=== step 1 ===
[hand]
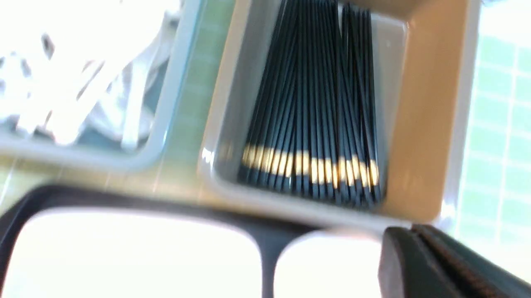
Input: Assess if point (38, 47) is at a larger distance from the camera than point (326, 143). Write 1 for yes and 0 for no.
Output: 0
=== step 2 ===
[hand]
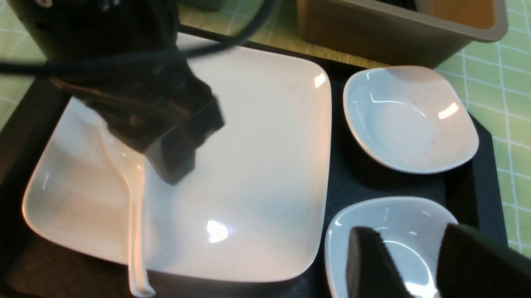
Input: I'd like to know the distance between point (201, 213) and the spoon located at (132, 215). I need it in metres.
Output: 0.056 m.
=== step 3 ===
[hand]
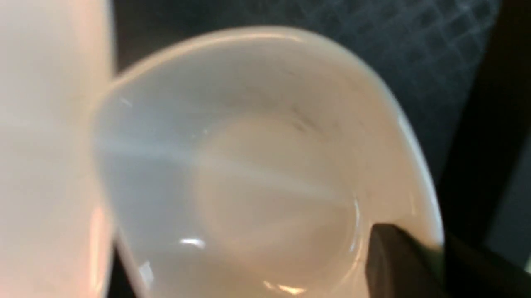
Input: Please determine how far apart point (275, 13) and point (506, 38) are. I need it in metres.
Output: 0.086 m.
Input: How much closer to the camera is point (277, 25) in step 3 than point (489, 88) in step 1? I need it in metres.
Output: 0.301 m.
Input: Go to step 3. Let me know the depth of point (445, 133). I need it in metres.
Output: 0.156 m.
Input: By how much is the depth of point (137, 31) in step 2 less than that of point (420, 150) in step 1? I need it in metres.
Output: 0.214 m.
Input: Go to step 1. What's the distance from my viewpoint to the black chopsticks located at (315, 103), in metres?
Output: 0.411 m.
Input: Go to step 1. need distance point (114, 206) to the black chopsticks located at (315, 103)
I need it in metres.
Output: 0.236 m.
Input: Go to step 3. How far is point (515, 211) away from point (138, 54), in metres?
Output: 0.160 m.
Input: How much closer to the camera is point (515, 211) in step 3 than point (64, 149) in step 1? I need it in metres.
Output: 0.162 m.
